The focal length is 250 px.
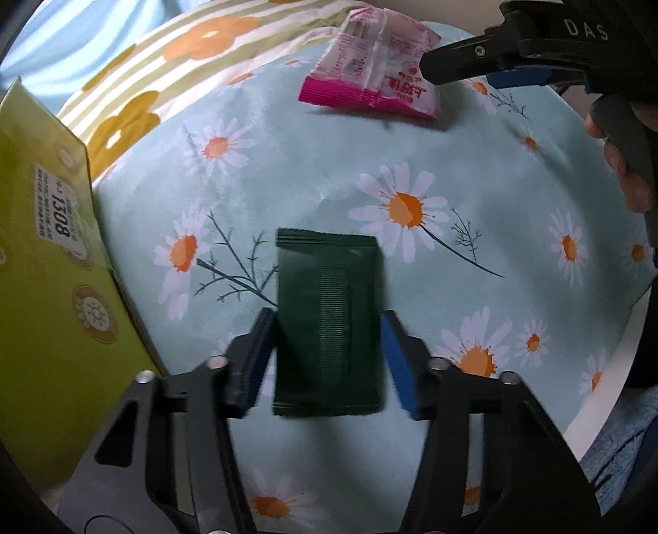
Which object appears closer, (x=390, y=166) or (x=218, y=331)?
(x=218, y=331)

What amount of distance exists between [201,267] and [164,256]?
3.1 cm

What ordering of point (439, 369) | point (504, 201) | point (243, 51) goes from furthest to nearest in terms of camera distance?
point (243, 51)
point (504, 201)
point (439, 369)

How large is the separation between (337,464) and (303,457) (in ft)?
0.065

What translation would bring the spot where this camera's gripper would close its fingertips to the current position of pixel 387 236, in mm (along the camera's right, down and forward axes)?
(33, -44, 8)

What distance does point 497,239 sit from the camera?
0.142m

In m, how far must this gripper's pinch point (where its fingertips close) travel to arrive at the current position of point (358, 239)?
0.045

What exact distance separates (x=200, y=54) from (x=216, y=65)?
10.0 centimetres

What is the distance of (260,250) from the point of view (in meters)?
0.135

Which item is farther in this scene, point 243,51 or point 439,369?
point 243,51

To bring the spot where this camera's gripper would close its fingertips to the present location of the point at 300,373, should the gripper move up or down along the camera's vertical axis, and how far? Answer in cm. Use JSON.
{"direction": "down", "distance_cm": 2.4}

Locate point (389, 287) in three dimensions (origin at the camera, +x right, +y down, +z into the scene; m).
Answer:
(0.032, 0.018, 0.132)

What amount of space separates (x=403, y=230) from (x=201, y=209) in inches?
4.89

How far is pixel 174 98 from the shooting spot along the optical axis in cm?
43.0

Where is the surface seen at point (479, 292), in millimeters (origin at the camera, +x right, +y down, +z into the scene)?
(91, 24, 133)

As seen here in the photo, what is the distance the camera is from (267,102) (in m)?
0.169

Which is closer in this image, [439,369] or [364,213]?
[439,369]

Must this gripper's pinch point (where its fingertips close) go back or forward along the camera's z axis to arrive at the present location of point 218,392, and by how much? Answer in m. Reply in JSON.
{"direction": "back", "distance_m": 0.065}

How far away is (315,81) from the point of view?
154 mm

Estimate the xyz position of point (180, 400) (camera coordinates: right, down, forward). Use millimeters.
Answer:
(-49, 48, 62)

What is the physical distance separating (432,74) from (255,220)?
11.8 cm

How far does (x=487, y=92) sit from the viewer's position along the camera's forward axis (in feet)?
0.598

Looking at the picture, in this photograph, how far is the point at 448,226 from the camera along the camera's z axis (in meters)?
0.143

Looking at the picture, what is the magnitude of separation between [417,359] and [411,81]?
183mm

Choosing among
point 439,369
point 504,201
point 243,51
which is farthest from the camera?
point 243,51

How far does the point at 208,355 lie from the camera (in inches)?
4.62

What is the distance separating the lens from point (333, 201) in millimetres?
143
